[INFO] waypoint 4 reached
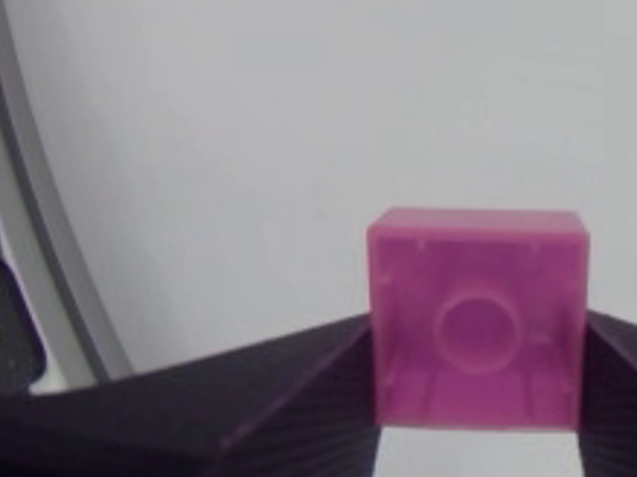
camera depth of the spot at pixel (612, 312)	18.0 centimeters
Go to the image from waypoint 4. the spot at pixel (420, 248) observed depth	9.1 centimeters
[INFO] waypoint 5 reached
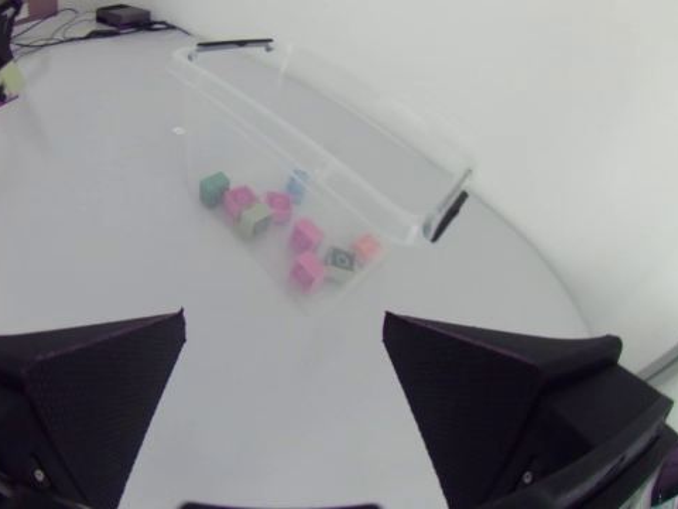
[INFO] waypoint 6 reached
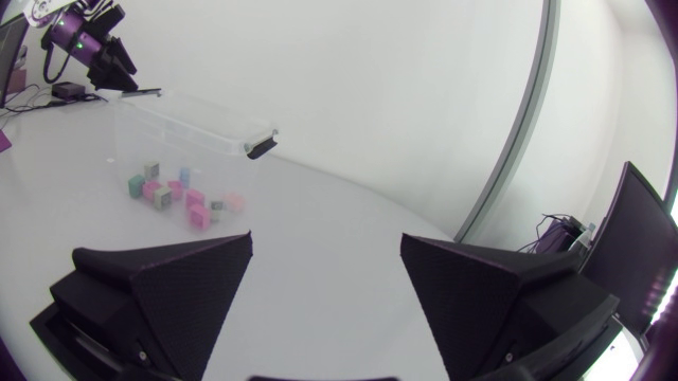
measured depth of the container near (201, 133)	24.9 centimeters
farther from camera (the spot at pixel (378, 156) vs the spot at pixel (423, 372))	The spot at pixel (378, 156)
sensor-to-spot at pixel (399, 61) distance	67.7 centimeters
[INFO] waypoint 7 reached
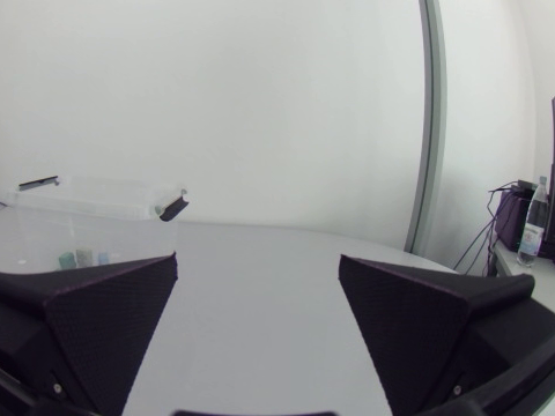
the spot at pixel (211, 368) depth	26.1 centimeters
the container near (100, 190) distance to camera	41.7 centimeters
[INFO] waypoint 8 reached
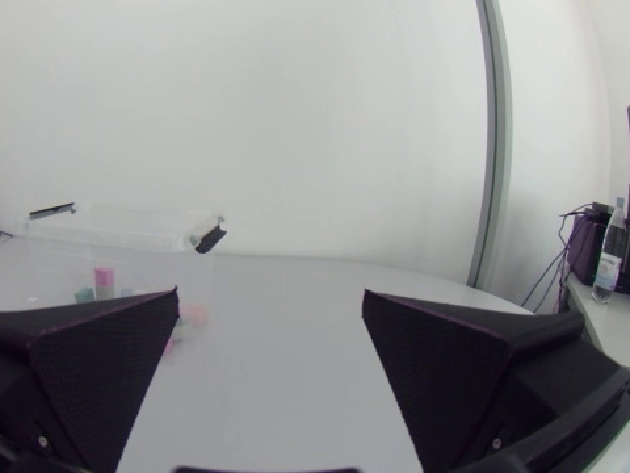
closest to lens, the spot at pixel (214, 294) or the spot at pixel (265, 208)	The spot at pixel (214, 294)
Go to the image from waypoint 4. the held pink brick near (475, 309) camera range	9.1 centimeters
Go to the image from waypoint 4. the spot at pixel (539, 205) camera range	18.4 centimeters
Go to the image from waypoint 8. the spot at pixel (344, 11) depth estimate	67.5 centimeters
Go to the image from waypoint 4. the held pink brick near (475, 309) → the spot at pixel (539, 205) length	10.4 centimeters
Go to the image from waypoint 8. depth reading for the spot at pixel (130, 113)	65.4 centimeters
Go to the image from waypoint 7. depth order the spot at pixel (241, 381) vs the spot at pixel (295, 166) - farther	The spot at pixel (295, 166)
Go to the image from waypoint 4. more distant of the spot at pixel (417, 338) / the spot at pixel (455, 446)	The spot at pixel (455, 446)
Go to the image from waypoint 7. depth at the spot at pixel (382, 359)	7.0 centimeters
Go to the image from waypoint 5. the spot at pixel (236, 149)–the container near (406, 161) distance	18.7 centimeters
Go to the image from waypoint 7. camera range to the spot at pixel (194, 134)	72.7 centimeters
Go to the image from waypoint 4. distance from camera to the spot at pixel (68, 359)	19.9 centimeters
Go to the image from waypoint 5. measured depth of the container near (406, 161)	34.3 centimeters
